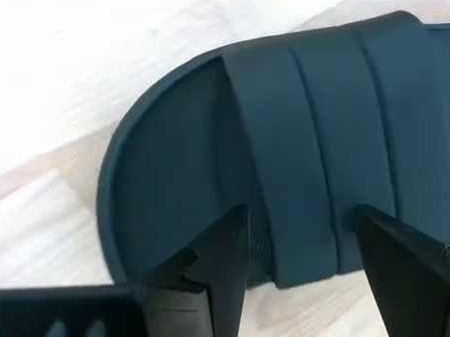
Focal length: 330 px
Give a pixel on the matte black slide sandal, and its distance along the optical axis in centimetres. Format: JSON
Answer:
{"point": [332, 166], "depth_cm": 11.1}
